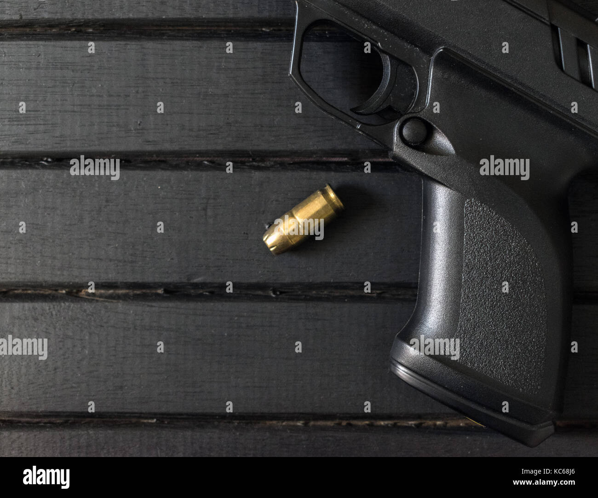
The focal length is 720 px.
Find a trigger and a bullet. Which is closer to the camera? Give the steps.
Trigger: at (382, 90), depth ≈ 24.0 cm
Bullet: at (303, 221), depth ≈ 26.7 cm
Comparison: 24.0 < 26.7
Closer: trigger
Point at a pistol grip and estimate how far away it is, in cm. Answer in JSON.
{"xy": [487, 318], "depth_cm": 23.0}
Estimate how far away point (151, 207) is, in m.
0.277
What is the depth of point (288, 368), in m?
0.276
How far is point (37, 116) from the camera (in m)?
0.278
